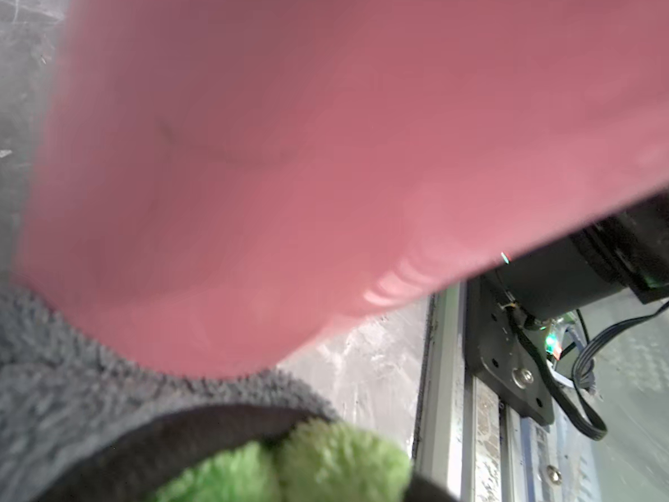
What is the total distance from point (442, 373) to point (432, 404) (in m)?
0.024

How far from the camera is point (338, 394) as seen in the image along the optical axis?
0.183 meters

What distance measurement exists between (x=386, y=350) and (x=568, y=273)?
16.7 cm

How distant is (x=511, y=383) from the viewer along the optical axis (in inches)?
10.83

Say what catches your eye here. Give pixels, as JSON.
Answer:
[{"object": "pink thermos", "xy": [305, 133]}]

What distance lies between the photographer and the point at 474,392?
0.259 metres

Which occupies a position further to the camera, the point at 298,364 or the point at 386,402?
the point at 386,402

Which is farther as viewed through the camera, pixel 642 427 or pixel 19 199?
pixel 642 427

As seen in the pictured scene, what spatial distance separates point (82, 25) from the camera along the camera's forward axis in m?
0.173

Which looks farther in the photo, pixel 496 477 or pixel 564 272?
pixel 564 272

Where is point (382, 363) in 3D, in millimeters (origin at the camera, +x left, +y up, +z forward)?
(-24, -58, 215)

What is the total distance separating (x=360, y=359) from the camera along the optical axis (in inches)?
8.05

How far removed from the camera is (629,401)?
401 millimetres

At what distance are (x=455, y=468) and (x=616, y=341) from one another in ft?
1.114

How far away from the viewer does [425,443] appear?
0.682 feet

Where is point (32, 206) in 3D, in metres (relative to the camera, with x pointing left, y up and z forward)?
(0.119, 0.017, 0.128)

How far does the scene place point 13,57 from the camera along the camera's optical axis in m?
0.153

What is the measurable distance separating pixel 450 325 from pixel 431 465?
9.7 centimetres
